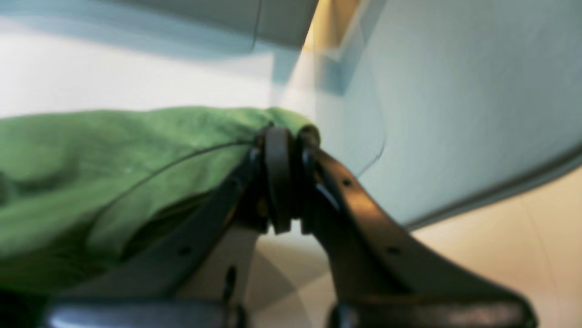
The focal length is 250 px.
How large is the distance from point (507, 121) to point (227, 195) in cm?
20.6

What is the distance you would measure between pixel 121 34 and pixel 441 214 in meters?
0.532

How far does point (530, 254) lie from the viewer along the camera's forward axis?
0.441 m

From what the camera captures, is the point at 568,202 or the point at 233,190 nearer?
the point at 233,190

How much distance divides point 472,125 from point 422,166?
62 mm

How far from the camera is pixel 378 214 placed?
0.070 metres

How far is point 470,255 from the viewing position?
40.0 centimetres

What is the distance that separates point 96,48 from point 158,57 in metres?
0.088

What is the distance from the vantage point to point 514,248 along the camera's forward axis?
17.27 inches

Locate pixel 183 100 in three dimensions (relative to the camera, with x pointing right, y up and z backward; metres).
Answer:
(-0.165, 0.097, -0.378)

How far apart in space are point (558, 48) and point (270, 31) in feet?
1.452

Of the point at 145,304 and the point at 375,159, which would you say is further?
the point at 375,159

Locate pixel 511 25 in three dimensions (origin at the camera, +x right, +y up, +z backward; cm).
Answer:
(16.5, 10.3, -18.3)

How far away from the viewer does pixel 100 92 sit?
346 mm

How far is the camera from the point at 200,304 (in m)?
0.036

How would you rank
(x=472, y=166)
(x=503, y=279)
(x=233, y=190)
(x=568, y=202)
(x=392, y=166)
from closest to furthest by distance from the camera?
1. (x=233, y=190)
2. (x=472, y=166)
3. (x=392, y=166)
4. (x=503, y=279)
5. (x=568, y=202)

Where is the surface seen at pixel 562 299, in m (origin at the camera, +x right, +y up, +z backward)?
(0.455, -0.227, -0.407)

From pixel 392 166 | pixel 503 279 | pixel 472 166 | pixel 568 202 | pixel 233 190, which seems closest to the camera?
pixel 233 190

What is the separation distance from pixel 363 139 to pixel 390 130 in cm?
6.9

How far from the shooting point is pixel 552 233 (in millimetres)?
489

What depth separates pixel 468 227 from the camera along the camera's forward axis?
43.0 cm

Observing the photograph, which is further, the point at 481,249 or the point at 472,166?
the point at 481,249

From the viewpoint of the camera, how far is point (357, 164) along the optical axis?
39.4 centimetres
